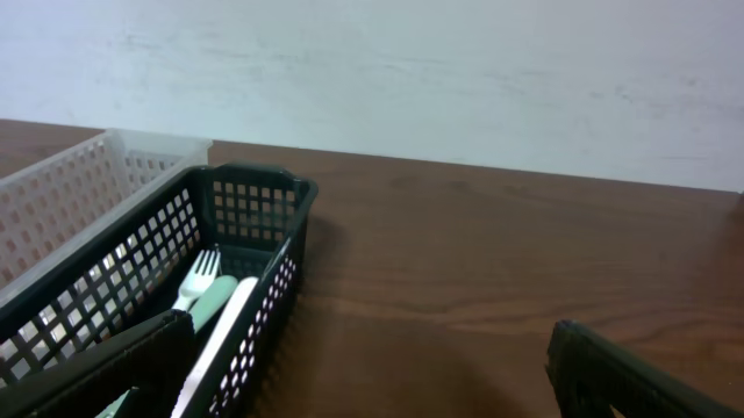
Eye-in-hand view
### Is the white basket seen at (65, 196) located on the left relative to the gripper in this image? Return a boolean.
true

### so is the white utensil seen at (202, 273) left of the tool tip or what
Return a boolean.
true

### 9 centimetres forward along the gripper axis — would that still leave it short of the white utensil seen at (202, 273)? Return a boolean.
true

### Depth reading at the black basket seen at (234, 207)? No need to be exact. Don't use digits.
thirty-seven centimetres

